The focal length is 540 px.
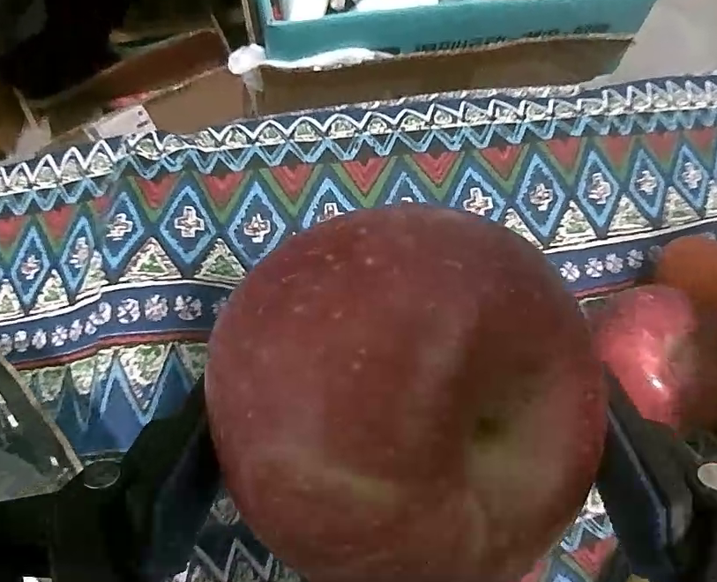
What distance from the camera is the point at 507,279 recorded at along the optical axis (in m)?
0.077

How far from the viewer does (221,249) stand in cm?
24.5

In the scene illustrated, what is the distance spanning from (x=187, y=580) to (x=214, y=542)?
20 mm

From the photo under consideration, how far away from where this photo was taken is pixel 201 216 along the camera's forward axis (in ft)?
0.803

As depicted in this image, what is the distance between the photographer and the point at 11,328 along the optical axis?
0.245 meters

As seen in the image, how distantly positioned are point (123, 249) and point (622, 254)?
250mm

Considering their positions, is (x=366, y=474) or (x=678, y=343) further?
(x=678, y=343)

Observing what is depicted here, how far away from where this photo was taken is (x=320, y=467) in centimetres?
6.5

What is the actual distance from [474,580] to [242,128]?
9.64 inches

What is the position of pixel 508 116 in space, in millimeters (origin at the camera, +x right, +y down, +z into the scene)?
(79, -92, 269)

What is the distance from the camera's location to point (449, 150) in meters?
0.265

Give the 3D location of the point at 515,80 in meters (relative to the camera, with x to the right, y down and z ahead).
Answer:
(0.135, -0.180, 0.428)

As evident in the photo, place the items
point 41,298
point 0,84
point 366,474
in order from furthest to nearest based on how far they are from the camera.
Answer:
point 0,84 → point 41,298 → point 366,474

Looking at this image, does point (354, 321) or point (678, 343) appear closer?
point (354, 321)

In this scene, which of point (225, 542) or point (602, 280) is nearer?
point (225, 542)

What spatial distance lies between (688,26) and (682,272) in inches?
37.75

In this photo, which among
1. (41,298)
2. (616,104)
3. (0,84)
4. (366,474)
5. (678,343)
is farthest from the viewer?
(0,84)

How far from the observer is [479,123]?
0.268 metres

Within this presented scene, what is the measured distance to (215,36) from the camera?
0.586 metres

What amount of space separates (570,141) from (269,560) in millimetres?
249

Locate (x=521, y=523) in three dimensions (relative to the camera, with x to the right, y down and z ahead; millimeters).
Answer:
(23, 35, 72)

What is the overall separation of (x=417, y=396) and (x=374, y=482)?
0.48 inches

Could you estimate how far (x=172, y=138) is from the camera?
0.866 feet
